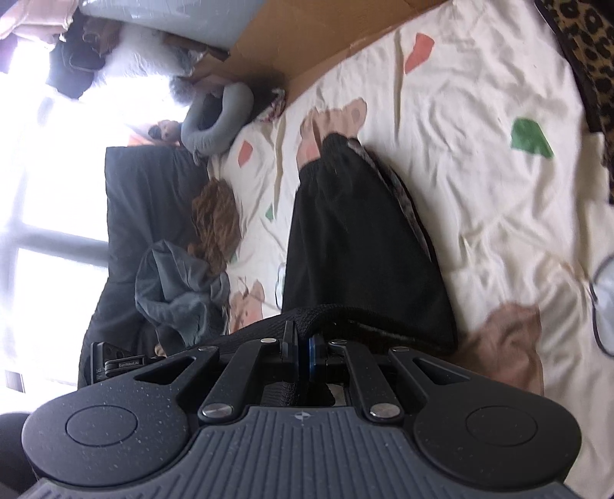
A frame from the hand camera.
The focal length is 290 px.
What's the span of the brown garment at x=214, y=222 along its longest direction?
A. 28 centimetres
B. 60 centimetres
A
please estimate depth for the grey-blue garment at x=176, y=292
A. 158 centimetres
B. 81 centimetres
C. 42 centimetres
B
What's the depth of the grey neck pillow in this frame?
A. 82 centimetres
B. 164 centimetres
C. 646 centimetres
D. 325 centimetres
A
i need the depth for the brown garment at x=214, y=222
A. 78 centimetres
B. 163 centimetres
A
